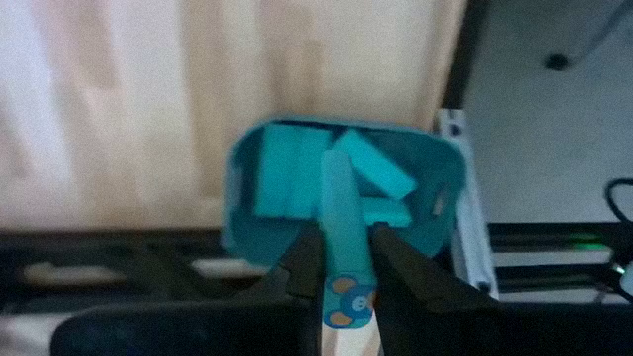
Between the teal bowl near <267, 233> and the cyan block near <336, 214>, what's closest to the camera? The cyan block.
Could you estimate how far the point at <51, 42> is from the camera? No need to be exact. 8 inches.
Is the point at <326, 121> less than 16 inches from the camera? Yes.
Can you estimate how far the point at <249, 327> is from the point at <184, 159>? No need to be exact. 9 inches.
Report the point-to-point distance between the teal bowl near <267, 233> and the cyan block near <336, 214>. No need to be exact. 6 inches.
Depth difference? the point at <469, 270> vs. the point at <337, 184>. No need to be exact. 4 inches.
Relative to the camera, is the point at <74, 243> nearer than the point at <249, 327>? No.
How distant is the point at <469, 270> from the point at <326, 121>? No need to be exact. 6 inches.
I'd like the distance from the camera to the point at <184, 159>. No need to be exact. 10 inches.
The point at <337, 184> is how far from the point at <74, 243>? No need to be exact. 9 inches.
